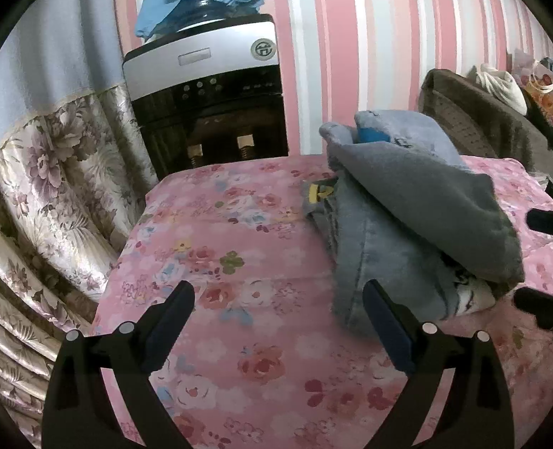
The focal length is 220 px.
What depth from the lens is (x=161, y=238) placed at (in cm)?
27.3

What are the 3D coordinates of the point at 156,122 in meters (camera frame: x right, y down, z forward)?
(-0.283, -0.239, 0.423)

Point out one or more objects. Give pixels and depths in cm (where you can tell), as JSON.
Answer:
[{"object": "folded blue denim garment", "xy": [412, 216], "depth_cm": 14.9}, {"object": "brown chair", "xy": [483, 113]}, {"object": "pink floral bedspread", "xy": [241, 351], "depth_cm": 16.2}]

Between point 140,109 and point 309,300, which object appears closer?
point 309,300

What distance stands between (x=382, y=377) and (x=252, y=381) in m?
0.104

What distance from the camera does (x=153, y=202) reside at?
1.117ft

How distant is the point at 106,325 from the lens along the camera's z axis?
17.6 cm

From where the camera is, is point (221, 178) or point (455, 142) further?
point (455, 142)

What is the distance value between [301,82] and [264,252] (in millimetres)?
696

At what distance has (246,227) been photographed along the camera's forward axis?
0.273 meters

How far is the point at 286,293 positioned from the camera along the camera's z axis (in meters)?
0.201

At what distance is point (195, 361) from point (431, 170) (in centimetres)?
24.6

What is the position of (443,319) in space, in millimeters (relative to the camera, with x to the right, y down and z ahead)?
(149, 85, 140)

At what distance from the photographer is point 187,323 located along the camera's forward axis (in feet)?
0.597

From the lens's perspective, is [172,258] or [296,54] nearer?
[172,258]

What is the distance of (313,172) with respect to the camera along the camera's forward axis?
13.86 inches

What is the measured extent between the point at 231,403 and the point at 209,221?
0.732 feet

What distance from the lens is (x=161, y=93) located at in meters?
0.374
